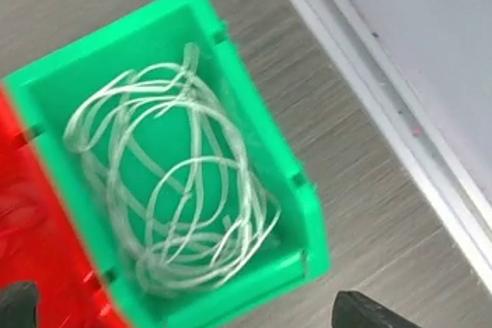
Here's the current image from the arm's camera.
Query: how long the plastic green bin at pixel 45,90 in real life
Result: 7.2 inches
Query: Tell me how wide the plastic green bin at pixel 45,90 is.
Result: 4.8 inches
Query: please estimate depth for the plastic green bin at pixel 45,90
Result: 12.3 inches
